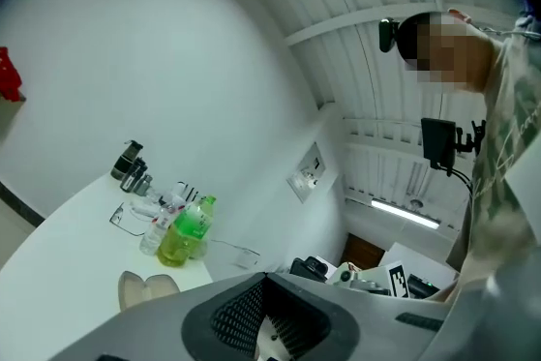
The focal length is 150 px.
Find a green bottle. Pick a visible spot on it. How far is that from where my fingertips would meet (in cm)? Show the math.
Where the fingertips would meet: pixel (273, 270), depth ~ 11.0 cm
Green bottle: pixel (194, 222), depth ~ 45.2 cm
Ahead = object depth - fingertip depth = 45.2 - 11.0 = 34.2 cm
Right of the fingertips ~ -23.7 cm
Down from the fingertips ~ 0.9 cm
Distance = sqrt(ahead**2 + right**2 + down**2) = sqrt(34.2**2 + (-23.7)**2 + 0.9**2) = 41.6 cm
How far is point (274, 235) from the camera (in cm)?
160.8
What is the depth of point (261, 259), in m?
1.61
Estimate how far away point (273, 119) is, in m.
1.33
